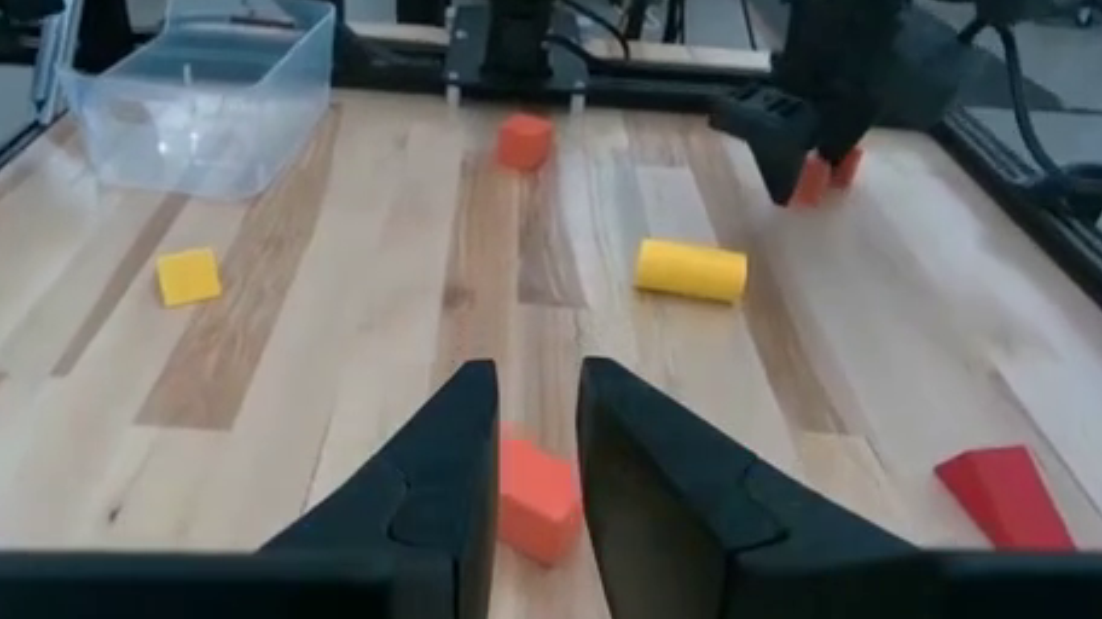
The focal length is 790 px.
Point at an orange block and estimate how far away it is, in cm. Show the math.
Pixel: (537, 482)
Endpoints: (540, 450), (540, 562)
Size in the image = 562 − 450 = 112 px
Physical size ≈ 4.3 cm
Distance from the camera = focal length × physical size / size in the image = 790 × 4.3 / 112 = 30.3 cm
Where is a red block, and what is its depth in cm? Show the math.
Pixel: (989, 475)
Endpoints: (974, 522), (1044, 488)
Size in the image = √((1044 − 974)² + (522 − 488)²) = 78 px
Physical size ≈ 3.2 cm
Distance from the camera = focal length × physical size / size in the image = 790 × 3.2 / 78 = 32.4 cm
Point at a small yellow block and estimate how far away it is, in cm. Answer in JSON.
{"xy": [189, 269], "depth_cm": 44.3}
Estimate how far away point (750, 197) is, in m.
0.571
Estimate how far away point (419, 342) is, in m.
0.420
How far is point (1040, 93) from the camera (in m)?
3.280
